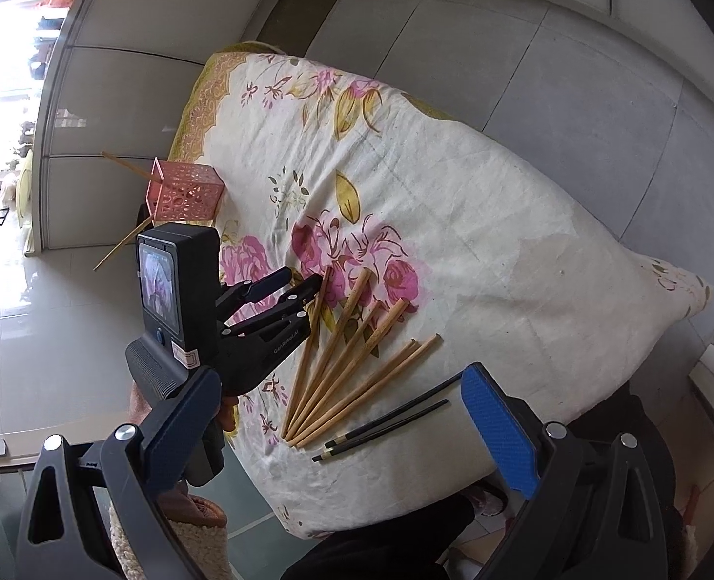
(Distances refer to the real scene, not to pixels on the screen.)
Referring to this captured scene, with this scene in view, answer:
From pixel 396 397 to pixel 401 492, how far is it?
4.22 inches

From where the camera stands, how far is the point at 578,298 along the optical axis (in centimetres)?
14.6

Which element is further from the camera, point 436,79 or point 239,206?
point 436,79

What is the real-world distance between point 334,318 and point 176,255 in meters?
0.167

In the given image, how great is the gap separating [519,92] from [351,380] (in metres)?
0.536

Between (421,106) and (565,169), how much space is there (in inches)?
13.37

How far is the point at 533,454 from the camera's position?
0.063 metres

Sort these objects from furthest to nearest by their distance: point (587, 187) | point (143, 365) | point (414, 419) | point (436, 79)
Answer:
point (436, 79), point (587, 187), point (414, 419), point (143, 365)

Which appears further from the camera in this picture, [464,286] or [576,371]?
[464,286]

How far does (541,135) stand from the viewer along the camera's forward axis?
38.6 cm

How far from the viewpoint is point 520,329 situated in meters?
0.173

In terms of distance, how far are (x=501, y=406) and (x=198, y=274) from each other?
159mm

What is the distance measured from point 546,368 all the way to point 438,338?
83 mm

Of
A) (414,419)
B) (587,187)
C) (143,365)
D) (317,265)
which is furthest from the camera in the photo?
(587,187)

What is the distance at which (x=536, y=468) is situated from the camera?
0.198 ft

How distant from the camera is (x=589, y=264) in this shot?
0.139 m

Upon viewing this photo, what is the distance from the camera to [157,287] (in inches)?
6.34

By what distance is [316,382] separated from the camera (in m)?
0.304

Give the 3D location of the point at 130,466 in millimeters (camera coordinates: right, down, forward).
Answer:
(-56, 45, 49)

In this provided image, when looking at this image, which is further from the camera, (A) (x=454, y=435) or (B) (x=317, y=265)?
(B) (x=317, y=265)

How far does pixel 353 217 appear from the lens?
0.831 feet

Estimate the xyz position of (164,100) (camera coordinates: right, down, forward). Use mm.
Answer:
(-690, -691, 764)

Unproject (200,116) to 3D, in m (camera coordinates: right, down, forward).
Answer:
(-0.295, -0.332, 0.448)
